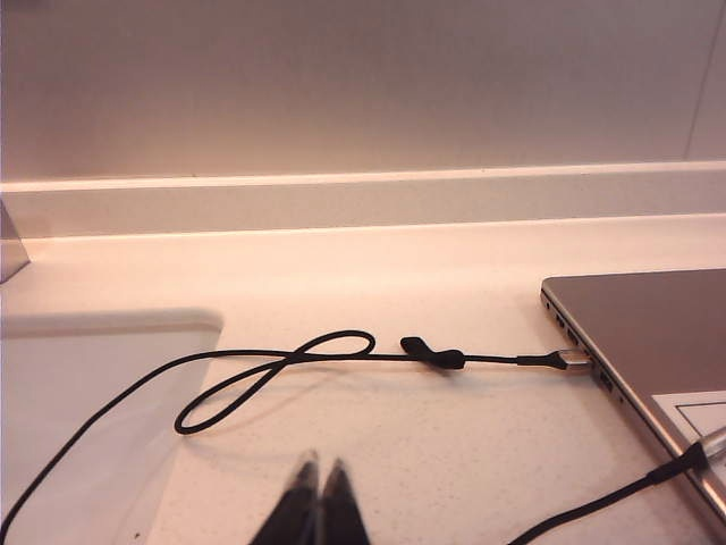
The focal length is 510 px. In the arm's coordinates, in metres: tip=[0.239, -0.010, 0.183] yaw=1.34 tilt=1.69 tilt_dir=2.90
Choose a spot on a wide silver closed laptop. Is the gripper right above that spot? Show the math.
Wide silver closed laptop: pixel (658, 341)
Where the gripper would land: below the picture
Error right in the picture ~ 0.169 m
Error up in the picture ~ 0.186 m
Picture right, in the arm's axes = (cos(yaw), sin(yaw)) = (cos(1.34), sin(1.34)) = (0.229, 0.973)
Picture up, in the arm's axes = (-sin(yaw), cos(yaw)) = (-0.973, 0.229)
Move = error right * picture right + error up * picture up = 0.169 * (0.229, 0.973) + 0.186 * (-0.973, 0.229) = (-0.142, 0.207) m
Target = tip + move = (0.239, -0.010) + (-0.142, 0.207) = (0.097, 0.197) m
Distance to move = sqrt((-0.142)**2 + 0.207**2) = 0.251 m
Lined up (within 0.02 m)? 0.251 >= 0.02, so no
